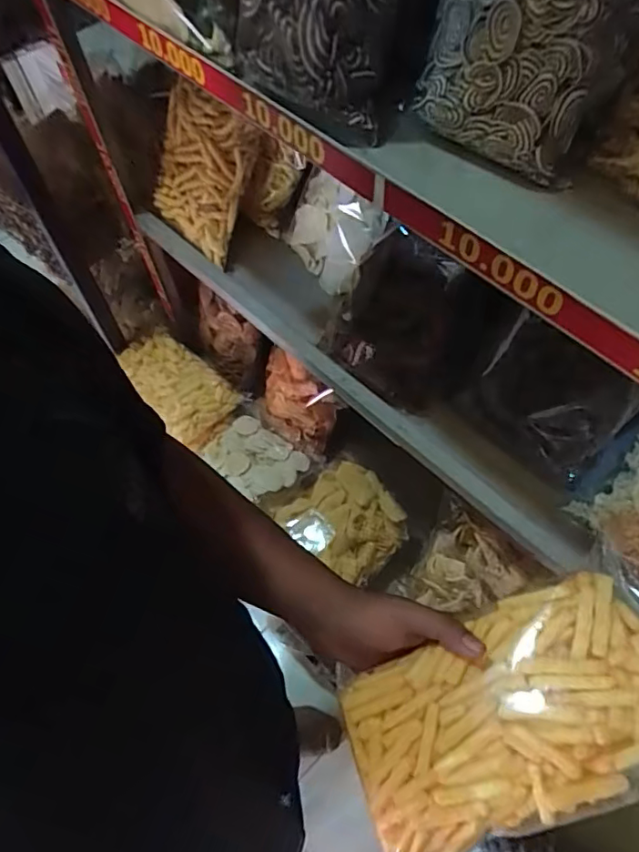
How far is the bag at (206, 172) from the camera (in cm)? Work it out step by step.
Edges: (177, 78), (223, 268)
Actual size ≈ 25.8 cm
Size in the image = √((223 − 177)² + (268 − 78)²) = 195 px
Focal length ≈ 560 px
Distance = focal length × actual size / size in the image = 560 × 25.8 / 195 = 74.1 cm
